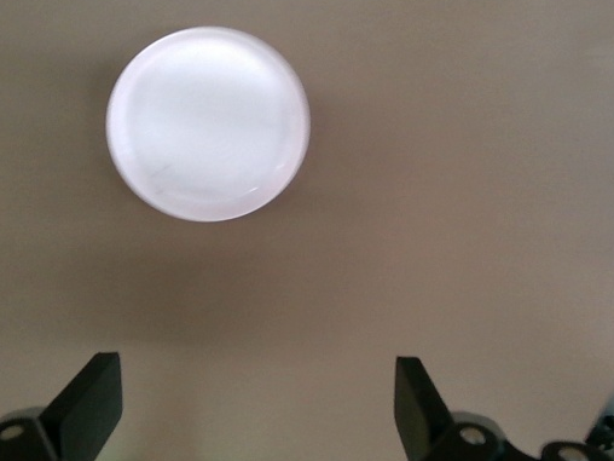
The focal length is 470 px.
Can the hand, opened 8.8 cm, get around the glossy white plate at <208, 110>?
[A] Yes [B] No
B
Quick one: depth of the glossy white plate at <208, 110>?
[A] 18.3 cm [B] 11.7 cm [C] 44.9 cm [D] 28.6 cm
C
